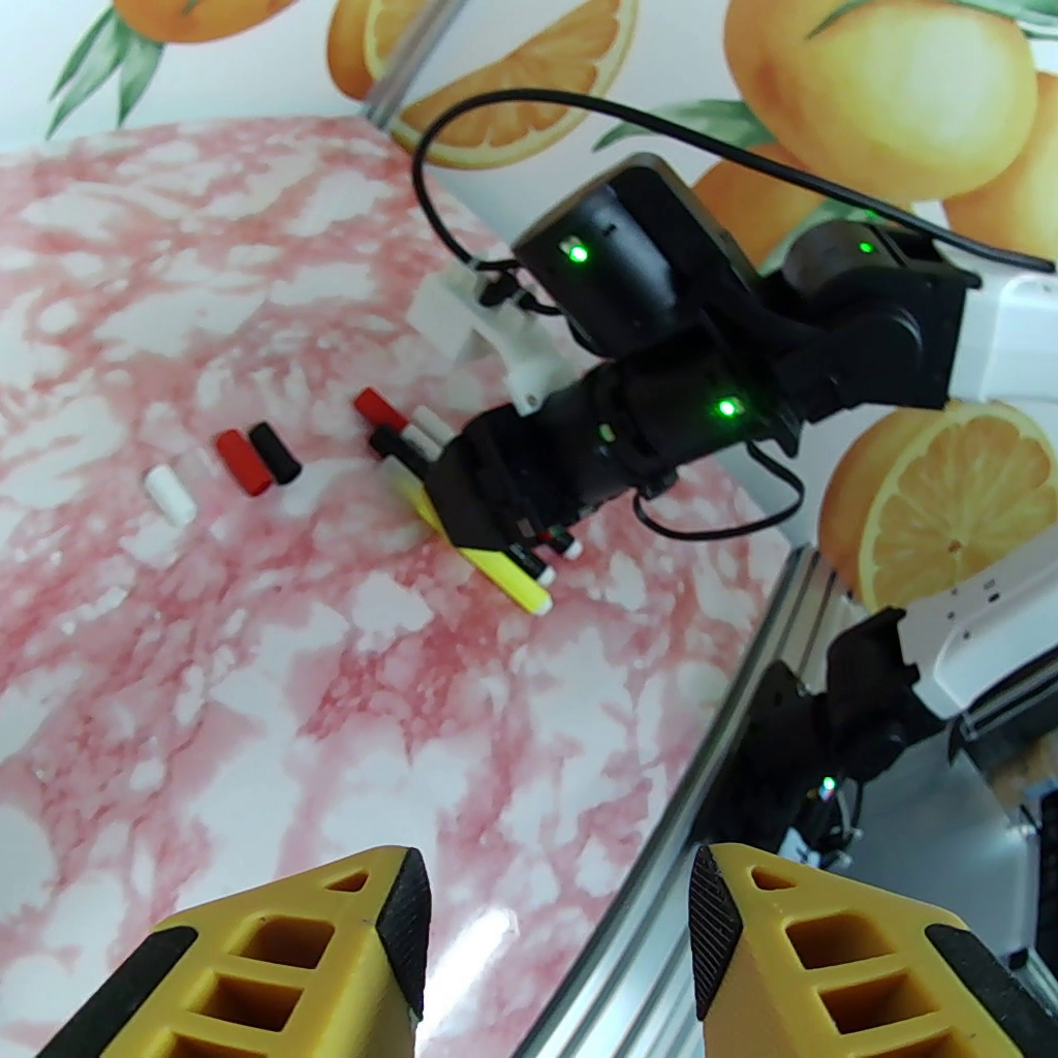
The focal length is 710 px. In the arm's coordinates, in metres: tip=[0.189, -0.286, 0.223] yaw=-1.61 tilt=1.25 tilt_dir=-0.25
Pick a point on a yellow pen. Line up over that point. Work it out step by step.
Yellow pen: at (527, 593)
Where the gripper would land: (242, 942)
Gap right in the picture ~ 0.131 m
Gap up in the picture ~ 0.222 m
Picture right, in the arm's axes = (cos(yaw), sin(yaw)) = (cos(-1.61), sin(-1.61)) = (-0.039, -0.999)
Picture up, in the arm's axes = (-sin(yaw), cos(yaw)) = (0.999, -0.039)
Move = gap right * picture right + gap up * picture up = 0.131 * (-0.039, -0.999) + 0.222 * (0.999, -0.039) = (0.217, -0.140) m
New position = tip + move = (0.189, -0.286) + (0.217, -0.140) = (0.406, -0.426) m
Length of the move = sqrt(0.217**2 + (-0.140)**2) = 0.258 m
Lined up already (within 0.02 m)? 0.258 >= 0.02, so no
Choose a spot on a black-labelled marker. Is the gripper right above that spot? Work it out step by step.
Black-labelled marker: at (274, 454)
Where the gripper would land: (242, 942)
Gap right in the picture ~ -0.036 m, after correcting for the viewing angle (in raw pixels, the point is right of the landing spot)
Gap up in the picture ~ 0.251 m
Picture right, in the arm's axes = (cos(yaw), sin(yaw)) = (cos(-1.61), sin(-1.61)) = (-0.039, -0.999)
Picture up, in the arm's axes = (-sin(yaw), cos(yaw)) = (0.999, -0.039)
Move = gap right * picture right + gap up * picture up = -0.036 * (-0.039, -0.999) + 0.251 * (0.999, -0.039) = (0.252, 0.026) m
New position = tip + move = (0.189, -0.286) + (0.252, 0.026) = (0.441, -0.260) m
Length of the move = sqrt(0.252**2 + 0.026**2) = 0.253 m
Lined up (within 0.02 m)? 0.253 >= 0.02, so no
